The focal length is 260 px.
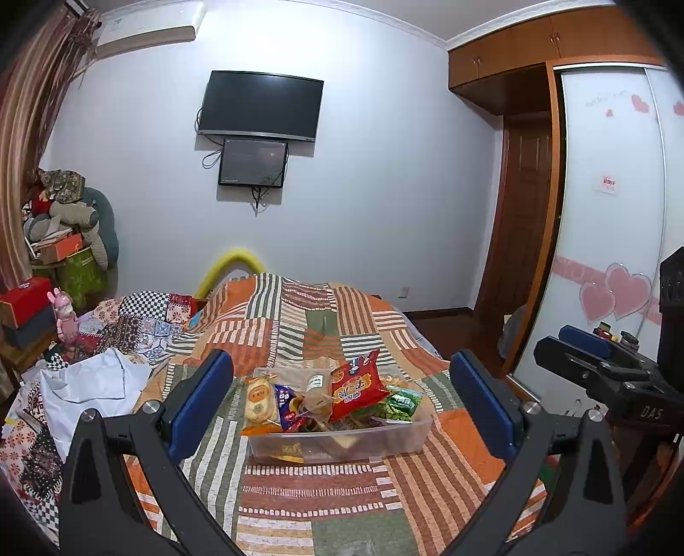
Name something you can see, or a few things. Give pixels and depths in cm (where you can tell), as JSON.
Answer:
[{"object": "round biscuit pack", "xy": [259, 400], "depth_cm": 29.9}, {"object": "blue-purple packet", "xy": [289, 404], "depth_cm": 32.2}, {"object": "red bag", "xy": [355, 383], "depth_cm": 35.3}, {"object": "clear bin", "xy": [342, 441]}, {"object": "green pack", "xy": [400, 404], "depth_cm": 33.6}, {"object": "white cloth", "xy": [94, 389]}]

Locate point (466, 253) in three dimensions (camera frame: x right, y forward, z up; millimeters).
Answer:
(1133, 2226, 209)

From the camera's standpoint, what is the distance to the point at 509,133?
1.807 meters

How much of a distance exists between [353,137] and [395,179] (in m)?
0.430

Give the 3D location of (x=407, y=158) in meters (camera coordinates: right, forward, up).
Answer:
(0.468, 1.753, 0.866)

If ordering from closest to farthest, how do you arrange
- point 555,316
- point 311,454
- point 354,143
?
1. point 311,454
2. point 555,316
3. point 354,143

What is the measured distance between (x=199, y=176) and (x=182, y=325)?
945mm

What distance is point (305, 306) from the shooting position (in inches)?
33.80

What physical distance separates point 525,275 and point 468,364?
221.4cm

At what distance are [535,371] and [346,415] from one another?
4.556 ft

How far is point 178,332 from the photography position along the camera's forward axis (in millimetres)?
877

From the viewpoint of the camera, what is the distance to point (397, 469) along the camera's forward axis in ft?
0.954

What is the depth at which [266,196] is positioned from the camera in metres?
1.532

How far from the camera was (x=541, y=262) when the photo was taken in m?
1.104

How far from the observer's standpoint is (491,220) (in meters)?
2.152

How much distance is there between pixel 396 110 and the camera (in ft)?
5.269

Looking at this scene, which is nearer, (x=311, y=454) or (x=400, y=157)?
(x=311, y=454)

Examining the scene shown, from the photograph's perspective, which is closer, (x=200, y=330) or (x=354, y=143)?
(x=200, y=330)
